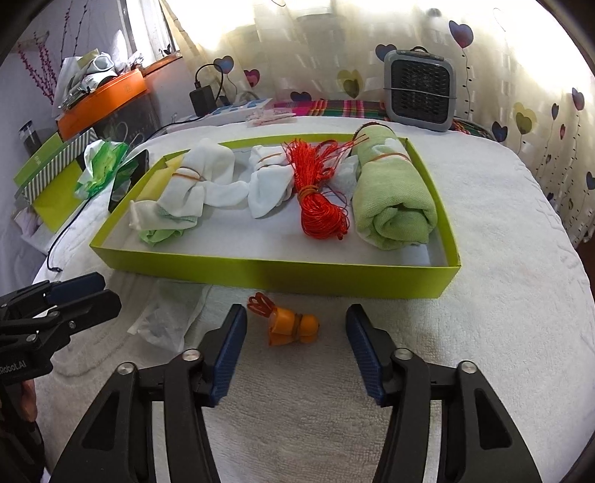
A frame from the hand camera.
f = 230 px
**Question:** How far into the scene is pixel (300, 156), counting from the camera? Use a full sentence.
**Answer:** Pixel (300, 156) appears at a camera distance of 179 mm.

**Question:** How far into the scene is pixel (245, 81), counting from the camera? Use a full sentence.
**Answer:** Pixel (245, 81) appears at a camera distance of 434 mm.

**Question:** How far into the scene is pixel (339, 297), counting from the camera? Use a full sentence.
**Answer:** Pixel (339, 297) appears at a camera distance of 131 mm.

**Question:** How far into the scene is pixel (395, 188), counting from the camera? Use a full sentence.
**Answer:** Pixel (395, 188) appears at a camera distance of 120 mm.

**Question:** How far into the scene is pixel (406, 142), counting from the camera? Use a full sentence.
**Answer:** Pixel (406, 142) appears at a camera distance of 187 mm.

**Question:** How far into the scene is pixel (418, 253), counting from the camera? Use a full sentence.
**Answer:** Pixel (418, 253) appears at a camera distance of 138 mm.

